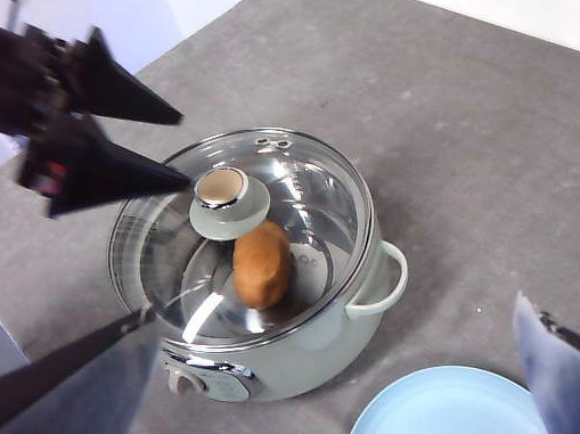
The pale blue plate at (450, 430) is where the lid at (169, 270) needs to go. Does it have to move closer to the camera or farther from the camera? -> closer
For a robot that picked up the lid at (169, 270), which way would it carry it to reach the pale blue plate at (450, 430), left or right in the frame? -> right
